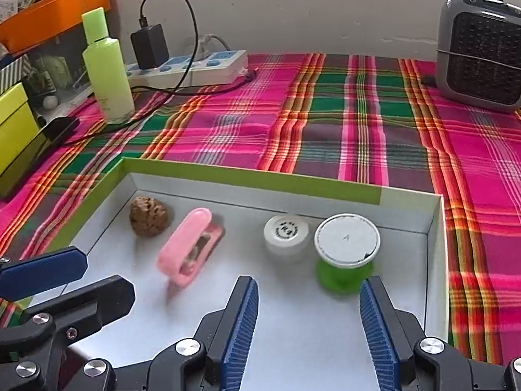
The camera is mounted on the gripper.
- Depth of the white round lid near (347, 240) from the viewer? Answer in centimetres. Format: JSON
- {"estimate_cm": 16.2}
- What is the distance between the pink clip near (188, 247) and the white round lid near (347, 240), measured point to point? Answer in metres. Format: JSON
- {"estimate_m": 0.091}
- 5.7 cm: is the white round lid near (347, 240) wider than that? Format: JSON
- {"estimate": false}
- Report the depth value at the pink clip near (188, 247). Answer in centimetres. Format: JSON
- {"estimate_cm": 17.6}
